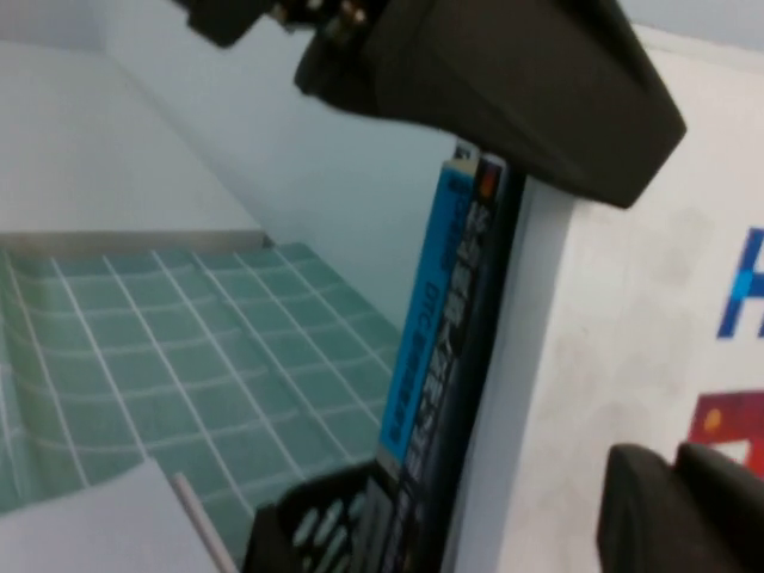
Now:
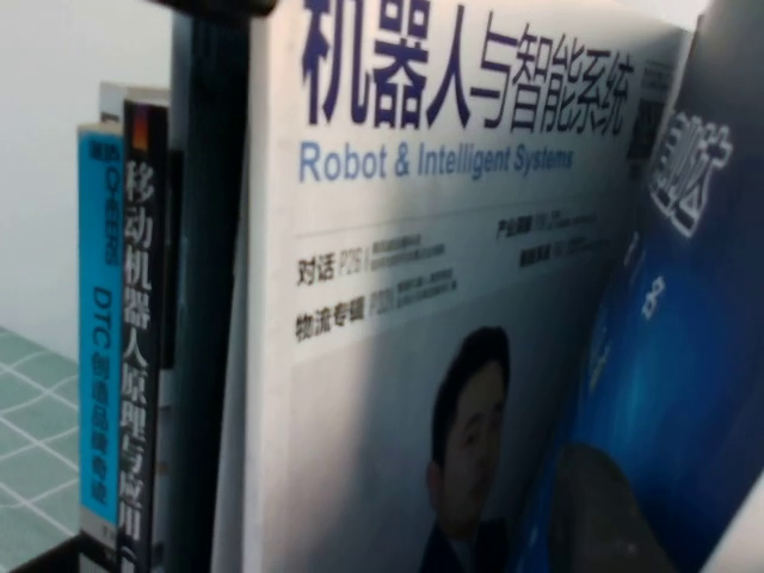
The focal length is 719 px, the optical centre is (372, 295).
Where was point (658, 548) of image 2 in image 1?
on the gripper
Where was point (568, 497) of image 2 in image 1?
on the gripper
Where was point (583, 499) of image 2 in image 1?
on the gripper
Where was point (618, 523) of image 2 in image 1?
on the gripper
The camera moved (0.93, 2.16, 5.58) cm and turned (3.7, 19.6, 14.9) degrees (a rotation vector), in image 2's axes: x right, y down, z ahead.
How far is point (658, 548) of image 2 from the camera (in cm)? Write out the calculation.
Match in image 1: it moves with the camera, so can't triangulate
Estimated depth: about 8.2 cm
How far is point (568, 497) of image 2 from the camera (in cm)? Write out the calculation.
Match in image 1: it moves with the camera, so can't triangulate
Estimated depth: about 9.6 cm
